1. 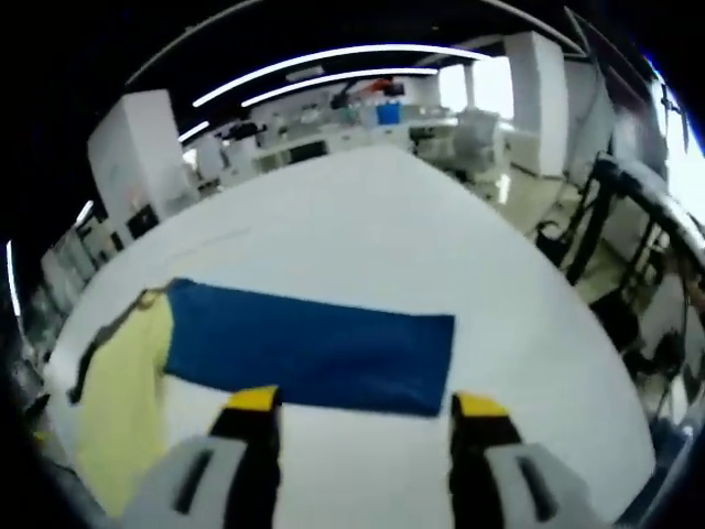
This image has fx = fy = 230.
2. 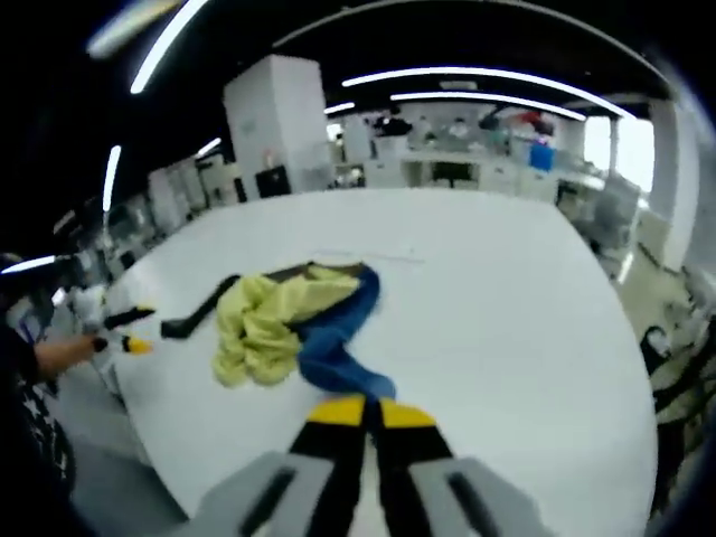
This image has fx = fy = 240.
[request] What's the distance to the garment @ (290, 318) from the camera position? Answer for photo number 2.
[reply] From the lens, the garment @ (290, 318) is about 31.7 cm away.
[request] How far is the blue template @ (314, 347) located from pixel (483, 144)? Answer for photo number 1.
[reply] The blue template @ (314, 347) and pixel (483, 144) sit about 245.7 cm from each other.
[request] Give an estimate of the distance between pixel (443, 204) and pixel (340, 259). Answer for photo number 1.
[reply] Pixel (443, 204) and pixel (340, 259) sit about 20.9 cm from each other.
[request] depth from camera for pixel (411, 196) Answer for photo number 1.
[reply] Relative to the camera, pixel (411, 196) sits at a depth of 39.8 cm.
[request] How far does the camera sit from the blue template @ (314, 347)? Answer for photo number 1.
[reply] The blue template @ (314, 347) lies at roughly 19.3 cm from the camera.
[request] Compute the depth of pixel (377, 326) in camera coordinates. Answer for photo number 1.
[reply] The estimated depth of pixel (377, 326) from the camera is 19.9 cm.
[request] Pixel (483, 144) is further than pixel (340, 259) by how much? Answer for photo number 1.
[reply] Taking pixel (340, 259) as the reference, pixel (483, 144) is farther away by 145.7 cm.
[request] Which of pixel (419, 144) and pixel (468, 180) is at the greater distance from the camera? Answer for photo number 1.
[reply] Depth comparison of pixel (419, 144) and pixel (468, 180): the farther is pixel (419, 144).
